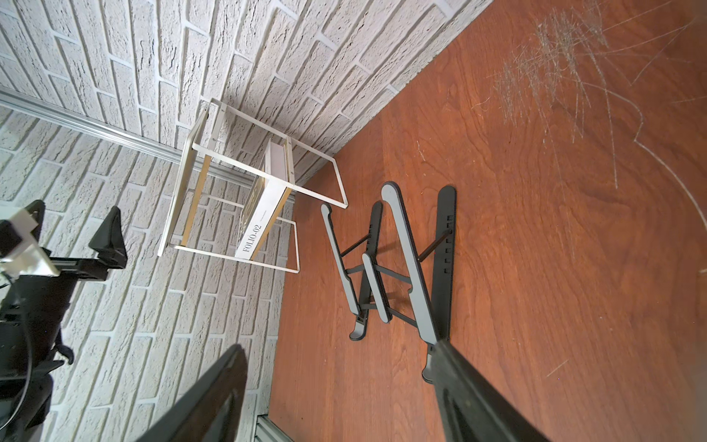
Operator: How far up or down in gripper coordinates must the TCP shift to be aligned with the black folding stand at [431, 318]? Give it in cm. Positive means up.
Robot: -16.5
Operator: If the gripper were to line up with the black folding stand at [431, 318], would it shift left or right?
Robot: right
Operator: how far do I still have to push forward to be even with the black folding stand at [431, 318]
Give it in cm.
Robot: 17.1
